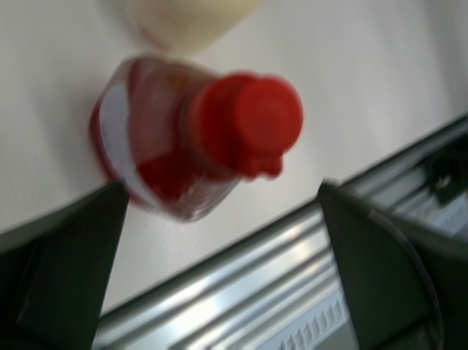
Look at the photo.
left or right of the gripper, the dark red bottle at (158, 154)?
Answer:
left
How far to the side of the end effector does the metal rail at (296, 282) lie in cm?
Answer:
right: 7.0 centimeters
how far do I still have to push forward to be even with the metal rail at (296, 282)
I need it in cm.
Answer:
3.2 centimeters
